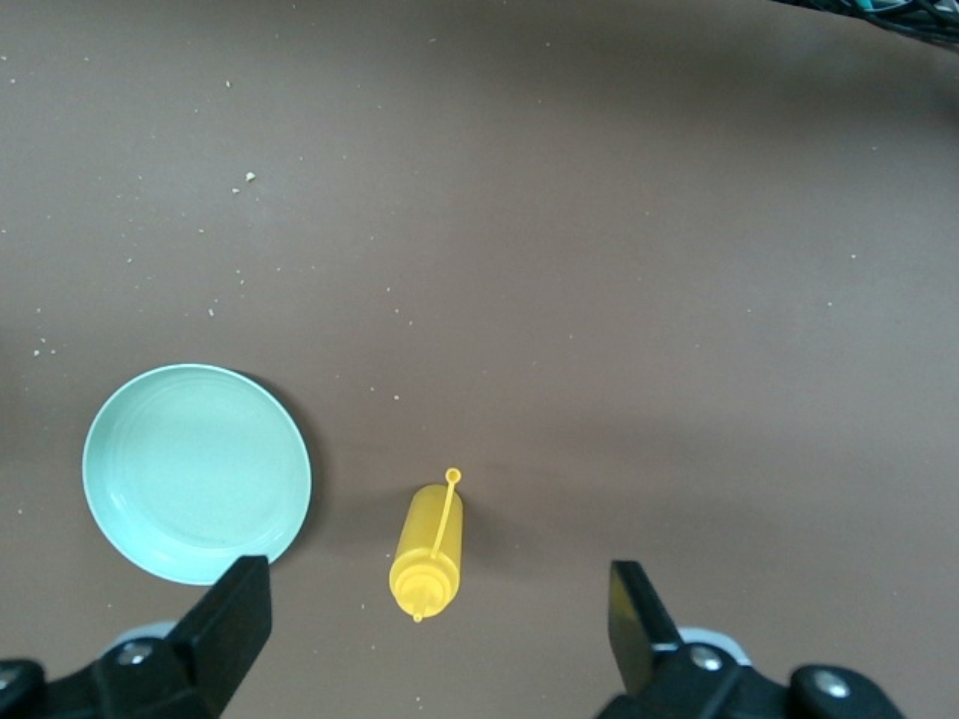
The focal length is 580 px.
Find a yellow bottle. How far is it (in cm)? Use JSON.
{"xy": [424, 572], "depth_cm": 38.1}
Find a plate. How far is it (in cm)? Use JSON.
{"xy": [195, 456], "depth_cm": 51.9}
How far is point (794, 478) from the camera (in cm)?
53.0
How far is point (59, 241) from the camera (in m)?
0.50
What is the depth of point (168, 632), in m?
0.11
